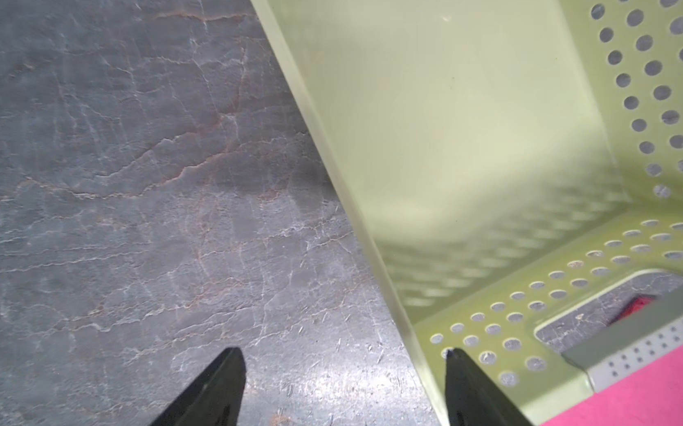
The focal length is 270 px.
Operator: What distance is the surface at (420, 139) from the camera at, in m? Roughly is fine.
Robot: 0.19
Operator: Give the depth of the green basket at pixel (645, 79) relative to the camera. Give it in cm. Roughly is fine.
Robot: 16
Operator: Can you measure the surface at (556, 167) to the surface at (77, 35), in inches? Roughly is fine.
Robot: 13
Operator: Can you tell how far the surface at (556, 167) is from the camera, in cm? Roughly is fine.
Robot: 20
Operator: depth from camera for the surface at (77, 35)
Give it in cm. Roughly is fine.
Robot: 18
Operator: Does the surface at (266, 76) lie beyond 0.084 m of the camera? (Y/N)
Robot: Y
